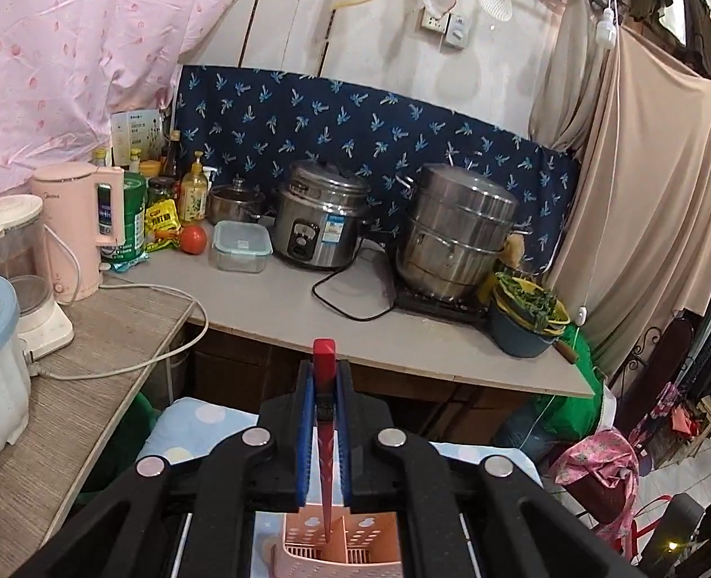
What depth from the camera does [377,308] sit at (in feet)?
2.808

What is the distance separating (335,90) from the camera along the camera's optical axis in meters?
0.938

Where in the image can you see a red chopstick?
(324,455)

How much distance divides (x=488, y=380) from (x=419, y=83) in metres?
0.962

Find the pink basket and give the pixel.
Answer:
(336, 561)

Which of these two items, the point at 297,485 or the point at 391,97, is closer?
the point at 297,485

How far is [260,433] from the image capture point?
0.258ft

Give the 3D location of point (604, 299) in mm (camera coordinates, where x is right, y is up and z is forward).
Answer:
(1020, -48, 1144)

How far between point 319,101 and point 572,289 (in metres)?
1.075

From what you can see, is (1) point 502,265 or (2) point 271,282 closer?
(2) point 271,282

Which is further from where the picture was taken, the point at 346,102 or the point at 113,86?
the point at 346,102

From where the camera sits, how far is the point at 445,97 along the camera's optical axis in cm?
105.2

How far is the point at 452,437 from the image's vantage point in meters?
1.005

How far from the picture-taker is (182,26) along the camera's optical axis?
2.207ft

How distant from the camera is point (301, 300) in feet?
2.586

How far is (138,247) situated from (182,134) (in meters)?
0.532

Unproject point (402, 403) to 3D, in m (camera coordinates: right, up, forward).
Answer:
(0.160, -0.375, 1.085)

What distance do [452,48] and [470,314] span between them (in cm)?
90.9

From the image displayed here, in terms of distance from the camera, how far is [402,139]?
3.331ft
